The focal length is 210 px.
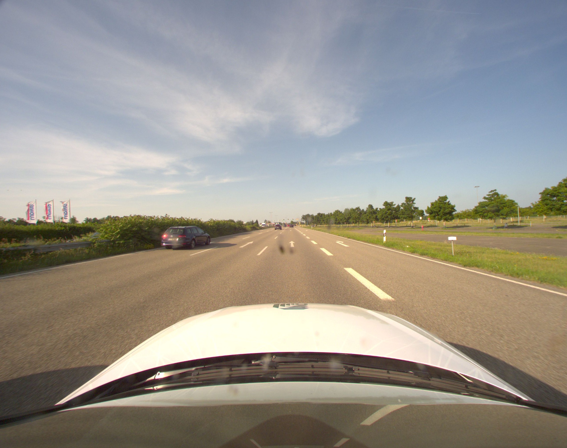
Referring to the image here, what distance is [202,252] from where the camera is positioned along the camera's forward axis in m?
11.8

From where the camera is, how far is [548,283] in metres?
5.07

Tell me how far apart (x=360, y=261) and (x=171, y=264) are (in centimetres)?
757

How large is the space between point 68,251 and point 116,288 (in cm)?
647

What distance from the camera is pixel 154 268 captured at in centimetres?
763

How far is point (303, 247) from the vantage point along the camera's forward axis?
14.1 meters

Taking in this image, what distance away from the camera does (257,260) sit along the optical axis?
8972 mm

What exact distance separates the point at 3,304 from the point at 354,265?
888 centimetres

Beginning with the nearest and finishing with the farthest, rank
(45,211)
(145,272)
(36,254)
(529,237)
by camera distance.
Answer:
1. (145,272)
2. (36,254)
3. (529,237)
4. (45,211)

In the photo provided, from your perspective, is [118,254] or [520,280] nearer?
[520,280]

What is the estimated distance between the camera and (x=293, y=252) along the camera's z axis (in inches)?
441

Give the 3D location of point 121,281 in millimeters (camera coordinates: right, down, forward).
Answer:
(-4597, 1613, 5872)

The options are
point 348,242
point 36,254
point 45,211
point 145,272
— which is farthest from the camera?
point 45,211

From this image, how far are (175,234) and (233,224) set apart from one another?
26679mm

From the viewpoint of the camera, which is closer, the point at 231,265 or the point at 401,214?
the point at 231,265

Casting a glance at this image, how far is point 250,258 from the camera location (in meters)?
9.55

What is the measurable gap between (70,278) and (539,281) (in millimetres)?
12657

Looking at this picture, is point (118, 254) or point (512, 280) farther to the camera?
point (118, 254)

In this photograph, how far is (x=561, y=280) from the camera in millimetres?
4979

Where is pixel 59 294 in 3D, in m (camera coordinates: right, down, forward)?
(-5.12, 1.60, 4.77)

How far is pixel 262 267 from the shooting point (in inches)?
300

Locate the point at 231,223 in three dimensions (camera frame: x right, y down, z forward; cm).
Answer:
(-1024, 4, 3916)

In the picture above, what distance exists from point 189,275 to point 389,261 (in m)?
7.36
